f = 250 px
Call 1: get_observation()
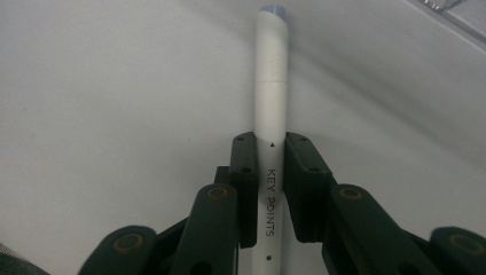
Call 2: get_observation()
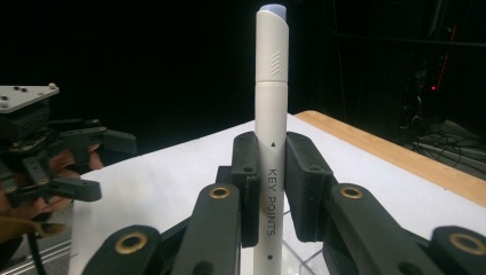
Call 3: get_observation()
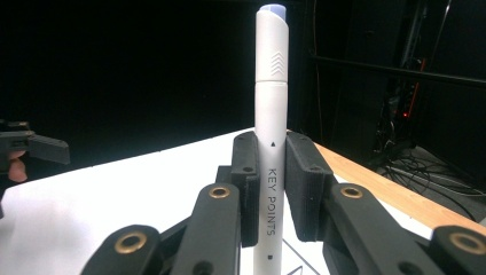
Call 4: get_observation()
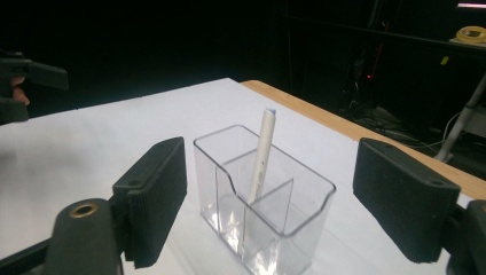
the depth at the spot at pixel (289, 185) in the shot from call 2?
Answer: about 8.6 cm
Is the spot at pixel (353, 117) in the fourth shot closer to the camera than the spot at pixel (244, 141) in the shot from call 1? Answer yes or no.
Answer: no
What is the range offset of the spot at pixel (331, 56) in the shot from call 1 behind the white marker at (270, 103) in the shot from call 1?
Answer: about 2.2 cm
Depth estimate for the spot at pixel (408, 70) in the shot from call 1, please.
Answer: about 10.4 cm
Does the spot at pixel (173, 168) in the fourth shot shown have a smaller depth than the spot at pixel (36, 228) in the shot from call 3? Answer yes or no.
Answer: yes
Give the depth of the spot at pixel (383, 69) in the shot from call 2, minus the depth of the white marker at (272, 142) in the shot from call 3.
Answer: 147.3 cm
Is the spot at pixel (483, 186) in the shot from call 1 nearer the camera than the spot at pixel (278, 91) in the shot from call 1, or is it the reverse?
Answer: the spot at pixel (278, 91) in the shot from call 1
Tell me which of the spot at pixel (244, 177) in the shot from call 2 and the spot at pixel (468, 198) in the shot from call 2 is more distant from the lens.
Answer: the spot at pixel (468, 198) in the shot from call 2
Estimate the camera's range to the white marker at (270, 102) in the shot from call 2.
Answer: about 8.2 cm
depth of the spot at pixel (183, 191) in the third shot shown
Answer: about 41.6 cm
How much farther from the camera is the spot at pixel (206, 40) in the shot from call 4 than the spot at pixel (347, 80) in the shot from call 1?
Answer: 90.7 cm
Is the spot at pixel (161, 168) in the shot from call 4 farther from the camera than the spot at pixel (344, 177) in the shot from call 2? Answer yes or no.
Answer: no
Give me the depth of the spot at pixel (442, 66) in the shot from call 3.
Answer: about 168.0 cm
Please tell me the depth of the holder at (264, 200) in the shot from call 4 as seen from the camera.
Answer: about 21.7 cm
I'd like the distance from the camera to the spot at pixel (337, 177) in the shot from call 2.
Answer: about 42.8 cm
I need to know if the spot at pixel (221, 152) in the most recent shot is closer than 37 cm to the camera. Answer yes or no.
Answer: yes
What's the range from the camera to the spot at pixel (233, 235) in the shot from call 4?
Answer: about 23.9 cm
